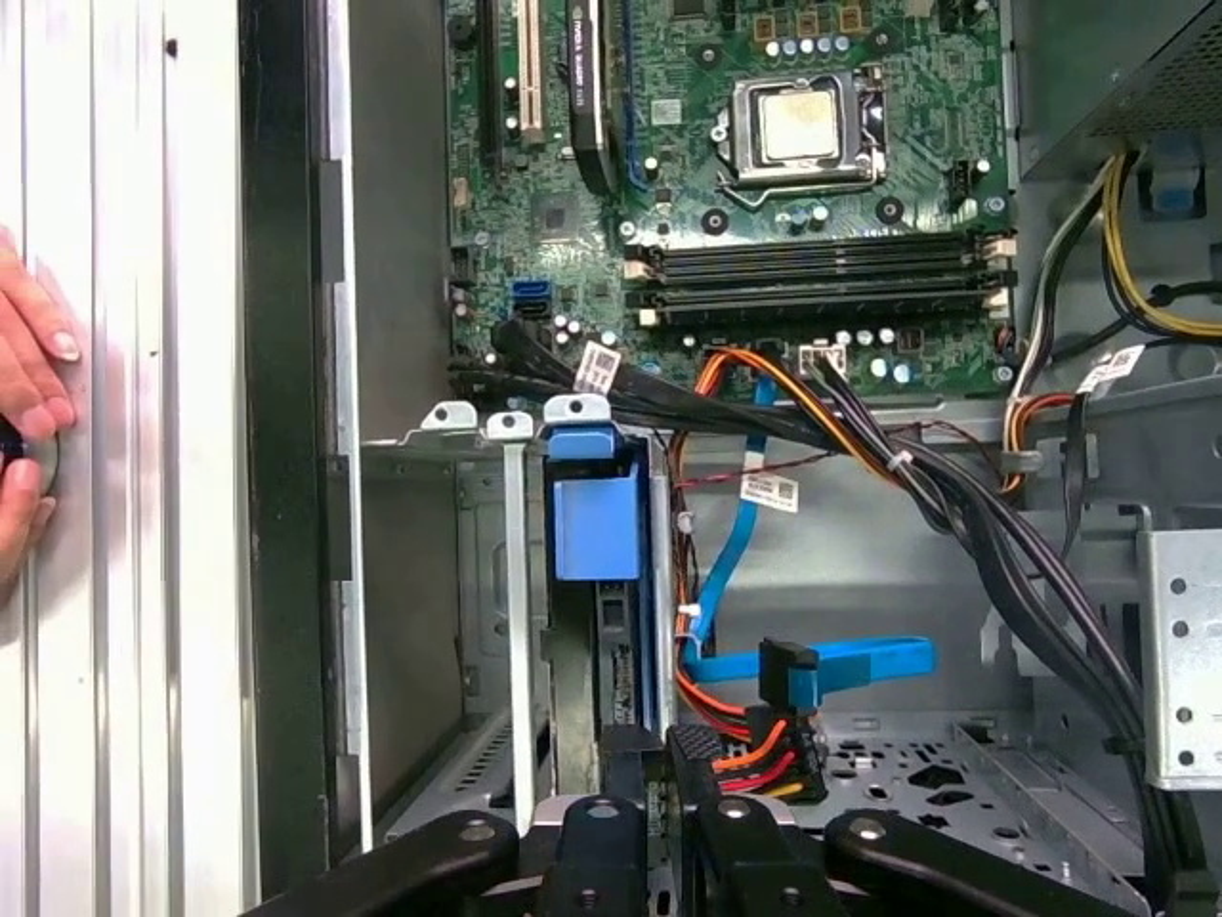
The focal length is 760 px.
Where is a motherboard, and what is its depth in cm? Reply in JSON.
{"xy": [690, 176], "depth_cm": 34.0}
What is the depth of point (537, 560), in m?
0.21
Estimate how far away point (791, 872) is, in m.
0.09
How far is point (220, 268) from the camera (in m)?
0.39
